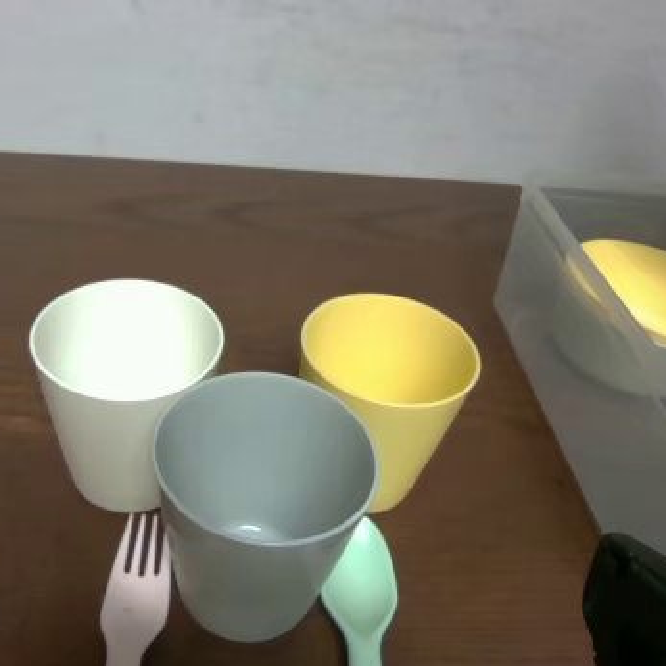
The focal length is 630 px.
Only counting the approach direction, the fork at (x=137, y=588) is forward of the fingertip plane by 11.2 centimetres.
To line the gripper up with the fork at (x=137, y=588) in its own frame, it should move 5.8 centimetres left and 12.6 centimetres down.
